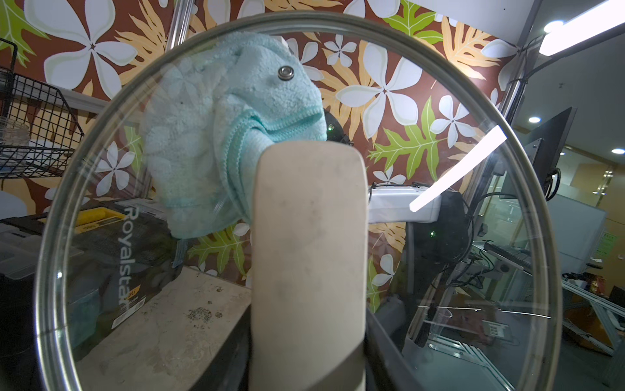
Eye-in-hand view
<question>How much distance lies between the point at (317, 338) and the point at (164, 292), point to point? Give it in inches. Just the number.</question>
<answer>26.5</answer>
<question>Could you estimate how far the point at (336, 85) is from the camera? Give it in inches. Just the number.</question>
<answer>26.3</answer>
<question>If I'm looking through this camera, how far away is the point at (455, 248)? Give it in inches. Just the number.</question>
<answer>15.5</answer>
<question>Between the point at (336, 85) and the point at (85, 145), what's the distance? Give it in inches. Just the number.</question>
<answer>25.2</answer>
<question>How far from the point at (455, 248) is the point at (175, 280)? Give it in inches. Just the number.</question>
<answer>28.0</answer>
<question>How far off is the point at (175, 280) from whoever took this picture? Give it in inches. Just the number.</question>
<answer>25.0</answer>
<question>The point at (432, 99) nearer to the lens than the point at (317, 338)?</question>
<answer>No.</answer>
